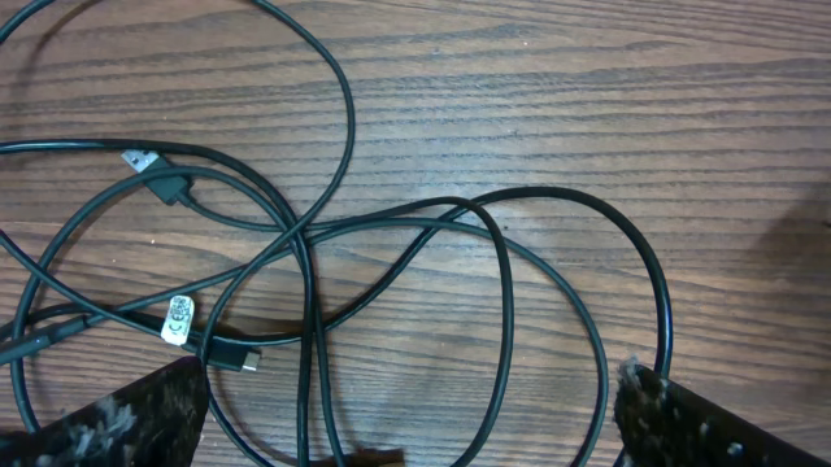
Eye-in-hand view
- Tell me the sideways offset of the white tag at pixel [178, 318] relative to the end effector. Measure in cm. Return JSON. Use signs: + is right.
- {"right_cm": -10.4}
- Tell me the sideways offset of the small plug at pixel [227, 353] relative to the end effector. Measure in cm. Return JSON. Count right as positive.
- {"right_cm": -8.6}
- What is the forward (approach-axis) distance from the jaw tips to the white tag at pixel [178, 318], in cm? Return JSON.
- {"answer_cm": 7.8}
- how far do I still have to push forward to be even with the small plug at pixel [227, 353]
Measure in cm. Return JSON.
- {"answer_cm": 7.8}
